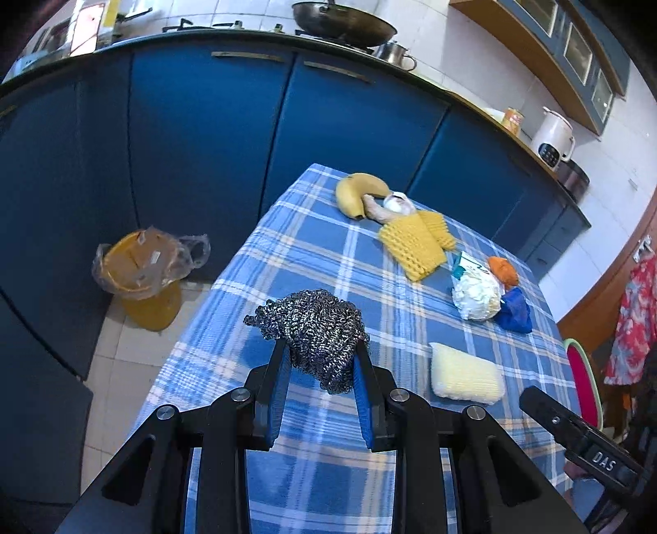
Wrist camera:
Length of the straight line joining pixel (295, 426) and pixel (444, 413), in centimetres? 10.4 cm
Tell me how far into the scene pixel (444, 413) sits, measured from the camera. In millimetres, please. 70 mm
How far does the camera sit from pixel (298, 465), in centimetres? 12.3 cm
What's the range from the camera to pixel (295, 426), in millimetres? 141 mm
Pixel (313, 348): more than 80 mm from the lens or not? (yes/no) yes
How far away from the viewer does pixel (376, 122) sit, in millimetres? 498 mm
